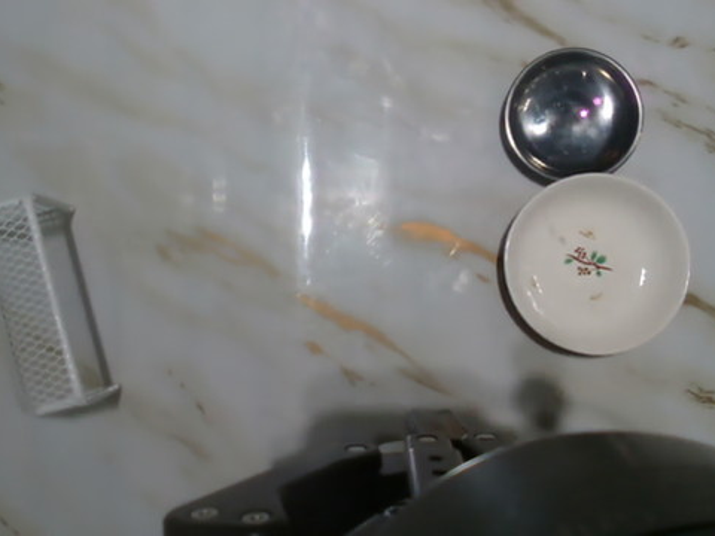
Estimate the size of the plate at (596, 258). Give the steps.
True span ~ 10.1 cm
Edges: (504, 265), (688, 265)
Span in pixels = 688 - 504 = 184 px
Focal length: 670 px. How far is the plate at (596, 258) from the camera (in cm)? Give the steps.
Depth = focal length * true span / span in pixels = 670 * 10.1 / 184 = 36.8 cm
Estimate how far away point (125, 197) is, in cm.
40.6
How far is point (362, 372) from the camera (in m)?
0.400
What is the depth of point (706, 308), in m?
0.396
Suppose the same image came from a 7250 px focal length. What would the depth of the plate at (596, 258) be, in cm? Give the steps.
Depth = focal length * true span / span in pixels = 7250 * 10.1 / 184 = 398.0 cm
